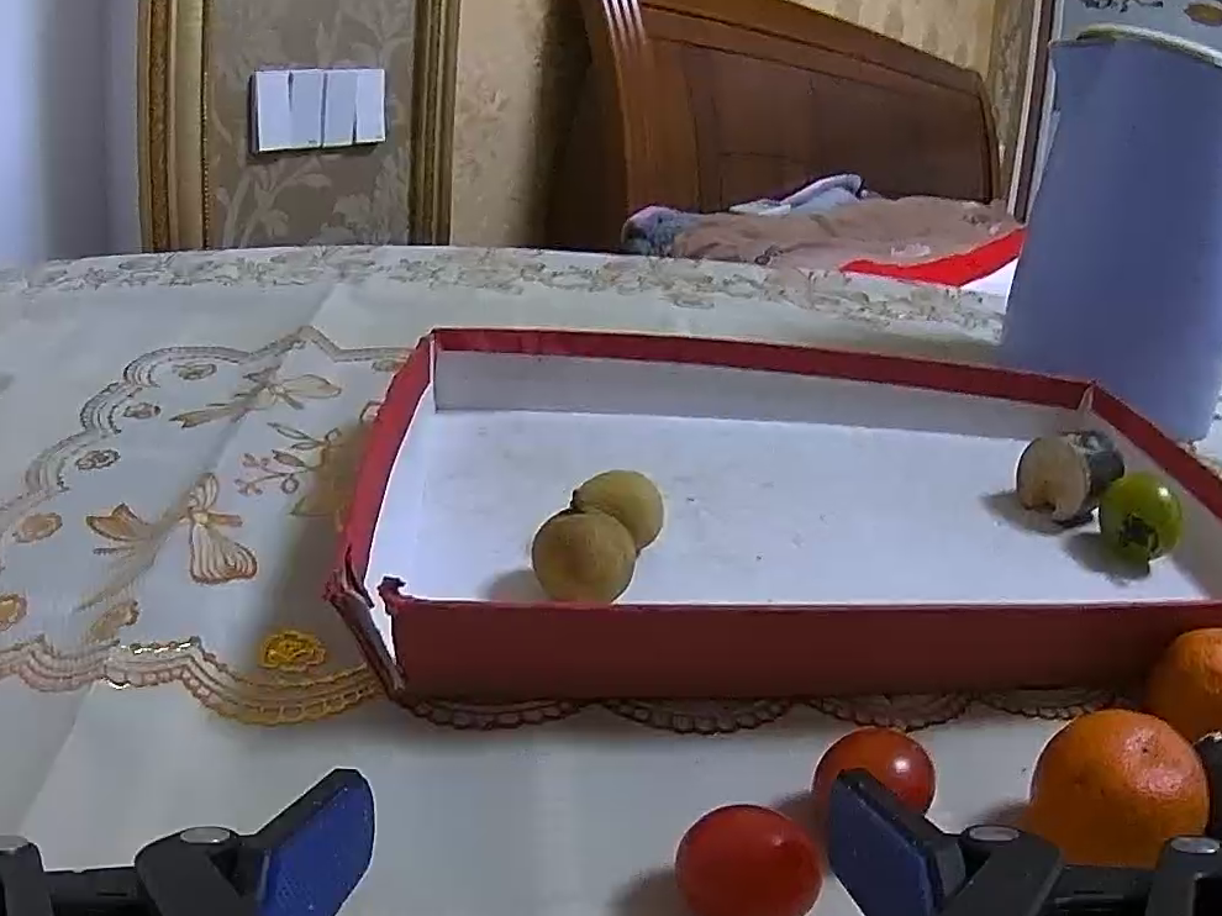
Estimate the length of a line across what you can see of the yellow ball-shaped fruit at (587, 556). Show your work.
Physical span ≈ 2.8 cm
Edge pixels: (531, 554), (634, 558)
Apparent span = √((634 − 531)² + (558 − 554)²) = 103 px
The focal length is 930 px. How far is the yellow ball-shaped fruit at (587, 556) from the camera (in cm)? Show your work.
Distance = focal length × physical span ÷ apparent span = 930 × 2.8 ÷ 103 = 25.3 cm
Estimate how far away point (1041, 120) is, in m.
3.103
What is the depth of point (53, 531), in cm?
27.1
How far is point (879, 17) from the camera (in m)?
1.836
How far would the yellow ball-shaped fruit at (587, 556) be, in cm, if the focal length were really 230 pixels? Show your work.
Distance = focal length × physical span ÷ apparent span = 230 × 2.8 ÷ 103 = 6.3 cm
